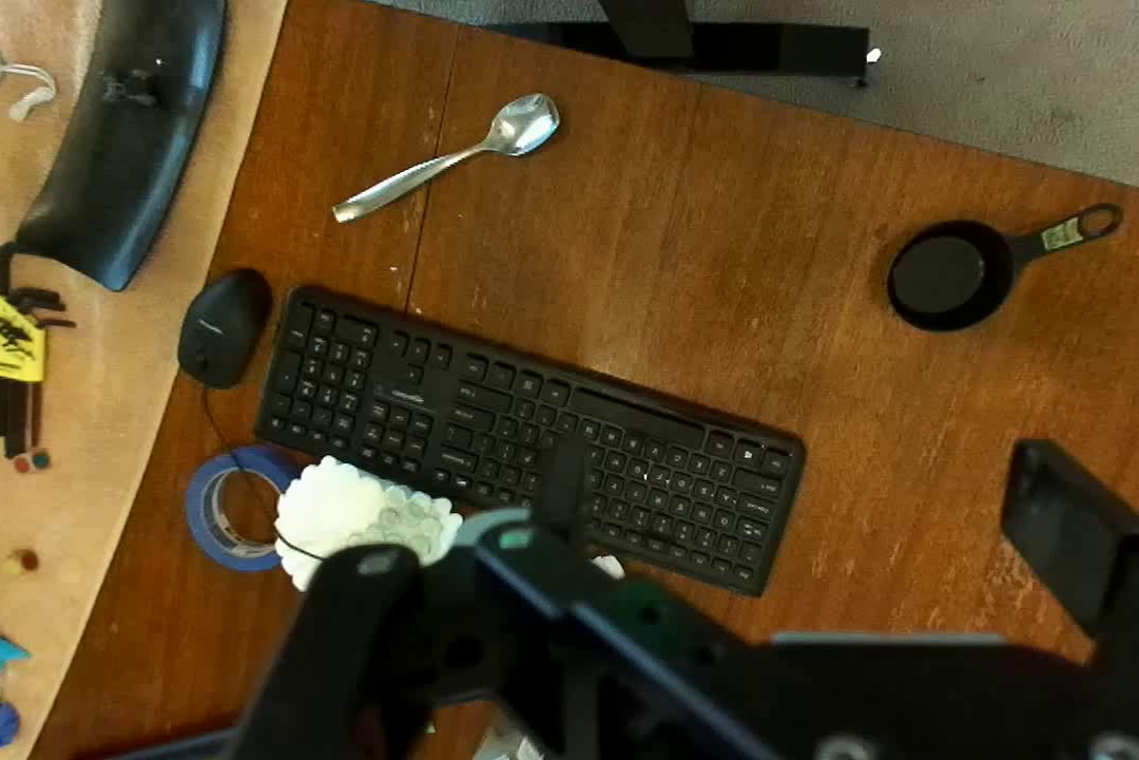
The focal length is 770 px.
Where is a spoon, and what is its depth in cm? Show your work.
Location: (442, 158)
Opposite edges: (336, 219), (557, 108)
Span in the image = √((557 - 336)² + (219 - 108)²) = 247 px
Real span ≈ 20.7 cm
Distance = focal length × real span / span in the image = 770 × 20.7 / 247 = 64.5 cm
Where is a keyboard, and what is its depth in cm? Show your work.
Location: (521, 428)
Opposite edges: (271, 354), (788, 521)
Span in the image = √((788 - 271)² + (521 - 354)²) = 543 px
Real span ≈ 45.3 cm
Distance = focal length × real span / span in the image = 770 × 45.3 / 543 = 64.2 cm
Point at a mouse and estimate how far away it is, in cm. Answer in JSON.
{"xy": [225, 327], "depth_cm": 64.2}
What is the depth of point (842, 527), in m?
0.65
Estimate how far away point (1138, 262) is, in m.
0.59
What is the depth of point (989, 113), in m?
1.29
